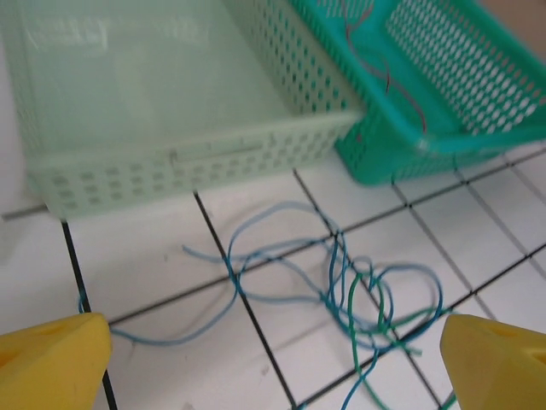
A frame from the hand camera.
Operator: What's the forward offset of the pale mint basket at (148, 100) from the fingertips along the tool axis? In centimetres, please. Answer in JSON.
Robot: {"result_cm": 27.1}
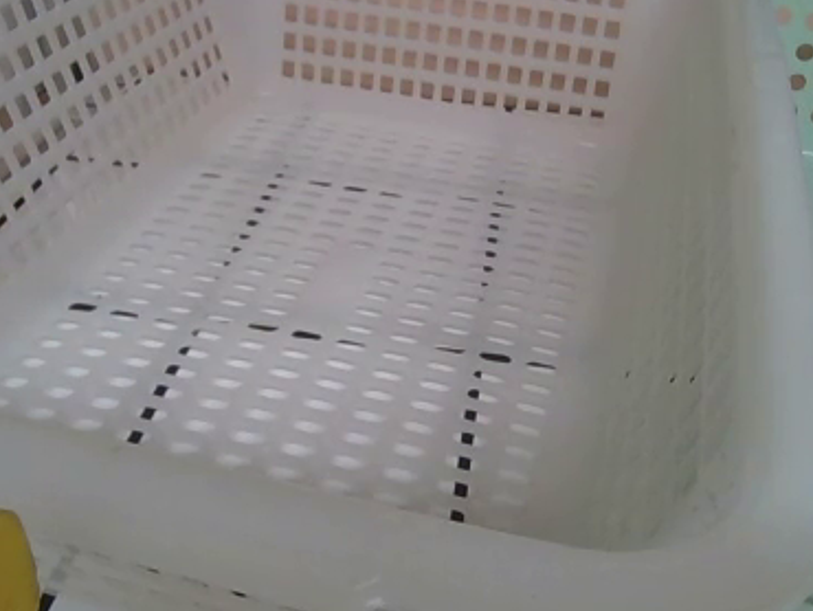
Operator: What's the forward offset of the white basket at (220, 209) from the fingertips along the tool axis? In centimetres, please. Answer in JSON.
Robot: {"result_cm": 26.1}
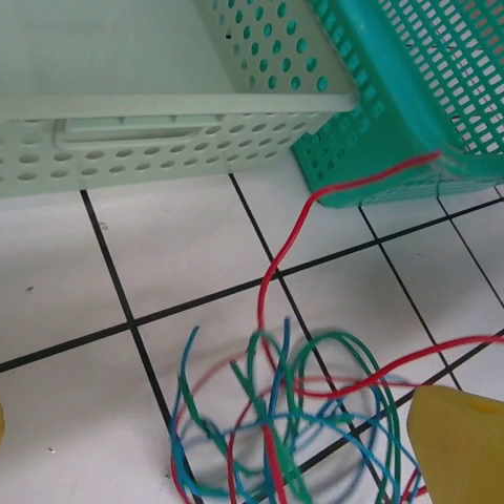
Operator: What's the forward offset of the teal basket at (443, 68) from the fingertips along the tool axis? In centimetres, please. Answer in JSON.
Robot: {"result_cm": 36.8}
